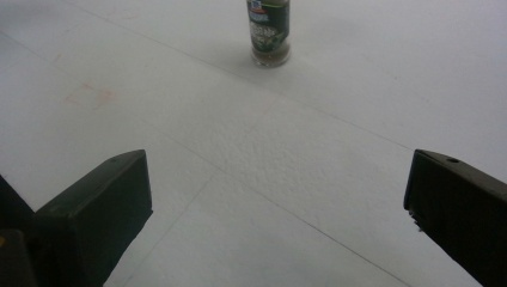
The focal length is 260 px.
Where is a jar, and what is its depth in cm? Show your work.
Location: (268, 30)
Opposite edges: (250, 34), (288, 34)
Size in pixels = 288 - 250 = 38 px
True size: about 3.5 cm
Distance from the camera = focal length * true size / size in pixels = 260 * 3.5 / 38 = 23.9 cm
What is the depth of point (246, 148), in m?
0.21
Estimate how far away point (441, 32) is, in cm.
26.7
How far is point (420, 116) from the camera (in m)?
0.21
